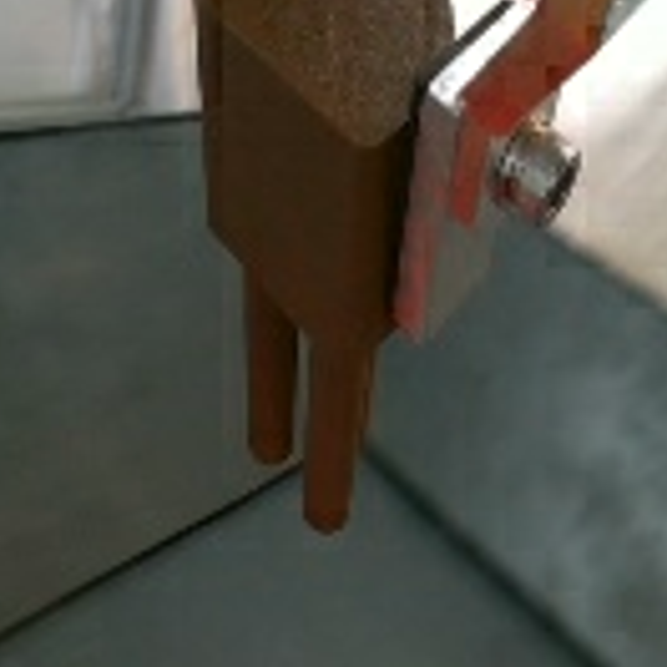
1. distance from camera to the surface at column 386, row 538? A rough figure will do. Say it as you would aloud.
Twenty-three inches.
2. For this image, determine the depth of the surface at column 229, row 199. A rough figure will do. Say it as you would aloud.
Five inches.
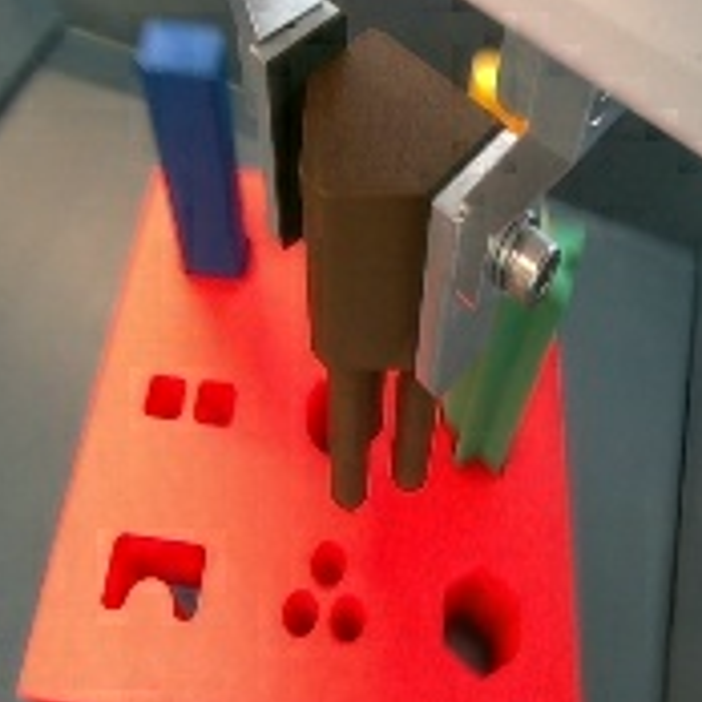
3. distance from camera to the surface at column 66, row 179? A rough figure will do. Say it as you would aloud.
Seventeen inches.
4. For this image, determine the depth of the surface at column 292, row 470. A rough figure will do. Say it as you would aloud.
Twelve inches.
